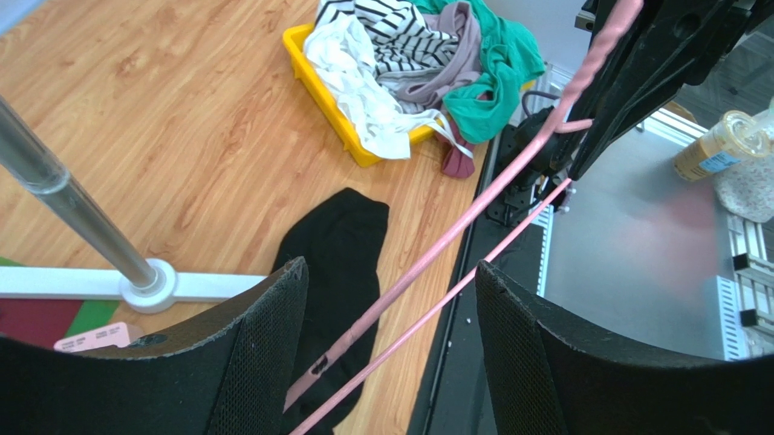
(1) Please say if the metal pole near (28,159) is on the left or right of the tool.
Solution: left
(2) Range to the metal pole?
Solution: 8.3 inches
